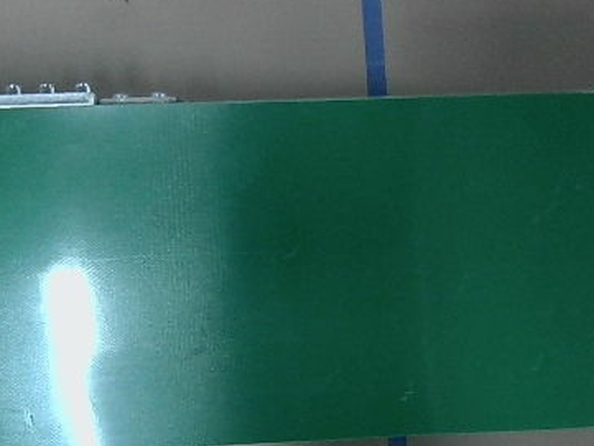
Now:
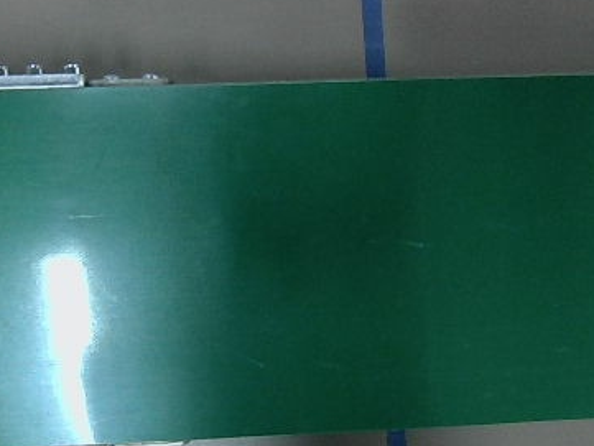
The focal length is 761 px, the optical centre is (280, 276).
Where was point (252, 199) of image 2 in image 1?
[257, 213]
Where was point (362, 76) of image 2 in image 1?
[364, 94]
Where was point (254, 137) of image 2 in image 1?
[259, 153]
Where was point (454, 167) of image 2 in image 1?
[453, 181]
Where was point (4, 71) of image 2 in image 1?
[17, 90]
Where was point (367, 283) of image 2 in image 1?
[369, 295]
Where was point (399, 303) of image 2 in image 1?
[399, 314]
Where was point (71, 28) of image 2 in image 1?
[81, 47]
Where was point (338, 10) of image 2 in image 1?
[340, 29]
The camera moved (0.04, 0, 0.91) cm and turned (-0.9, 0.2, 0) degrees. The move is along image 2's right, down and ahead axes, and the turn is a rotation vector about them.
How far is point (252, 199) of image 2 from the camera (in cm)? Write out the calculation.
Match in image 1: (257, 213)
Lens distortion: small
Without the rotation = (257, 213) rotated by (0.9, -0.2, 0) degrees = (254, 201)
Shift in x = 254 - 252 = 2 px, too small to triangulate
Depth: about 32.2 cm
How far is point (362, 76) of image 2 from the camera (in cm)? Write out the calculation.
Match in image 1: (364, 94)
Lens distortion: small
Without the rotation = (364, 94) rotated by (0.9, -0.2, 0) degrees = (362, 81)
Shift in y = 81 - 76 = 5 px, too small to triangulate
Depth: about 38.3 cm
